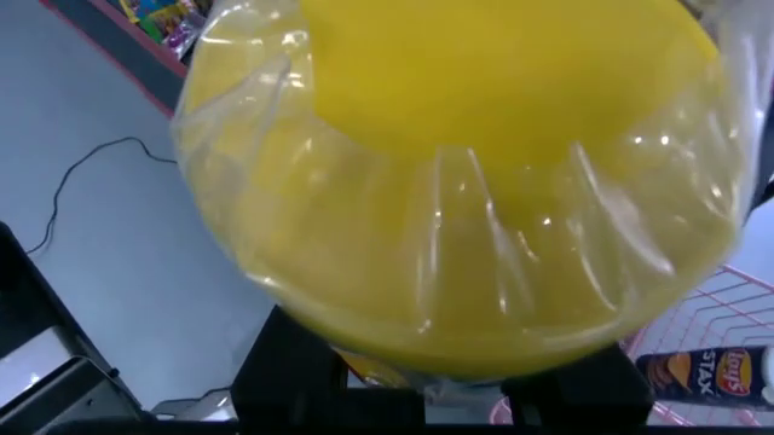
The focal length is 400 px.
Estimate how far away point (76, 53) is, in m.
1.771
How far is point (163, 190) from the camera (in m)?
1.487
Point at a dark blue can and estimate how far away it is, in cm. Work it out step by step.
Position in the image: (714, 371)
Edge pixels: (704, 349), (704, 404)
Apparent size = 404 − 349 = 55 px
Physical size ≈ 6.1 cm
Distance from the camera = focal length × physical size / apparent size = 400 × 6.1 / 55 = 44.4 cm
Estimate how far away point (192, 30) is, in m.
1.062
